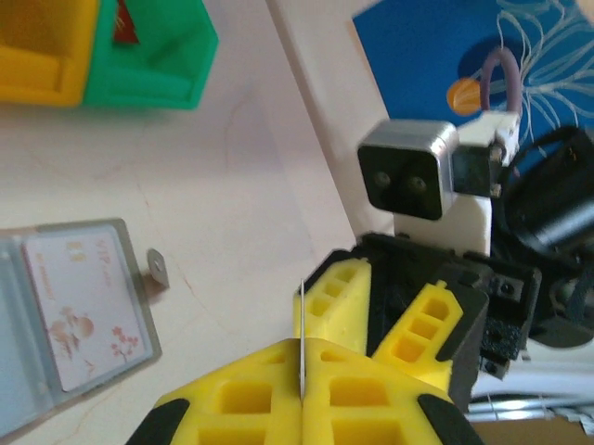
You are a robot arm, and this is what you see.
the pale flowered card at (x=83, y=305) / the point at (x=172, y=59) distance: 222 mm
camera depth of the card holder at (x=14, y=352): 182 mm
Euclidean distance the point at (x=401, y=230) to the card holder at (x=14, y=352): 212 mm
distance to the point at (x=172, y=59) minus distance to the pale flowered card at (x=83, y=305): 105 mm
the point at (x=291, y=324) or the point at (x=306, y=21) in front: the point at (x=291, y=324)
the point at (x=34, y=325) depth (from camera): 193 mm
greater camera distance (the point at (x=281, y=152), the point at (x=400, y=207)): the point at (x=281, y=152)
